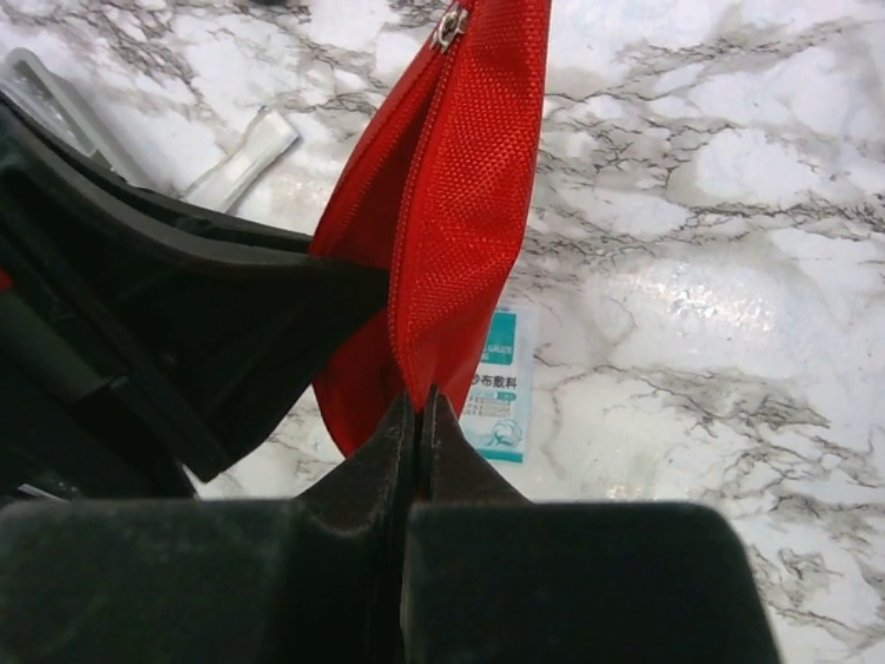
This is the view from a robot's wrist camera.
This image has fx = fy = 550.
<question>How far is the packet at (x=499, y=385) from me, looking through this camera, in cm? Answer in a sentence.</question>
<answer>The packet at (x=499, y=385) appears at a camera distance of 33.3 centimeters.</answer>
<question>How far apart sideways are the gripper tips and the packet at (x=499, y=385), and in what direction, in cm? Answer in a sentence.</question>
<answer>The lateral offset of the packet at (x=499, y=385) from the gripper fingertips is 4.0 centimeters to the right.</answer>
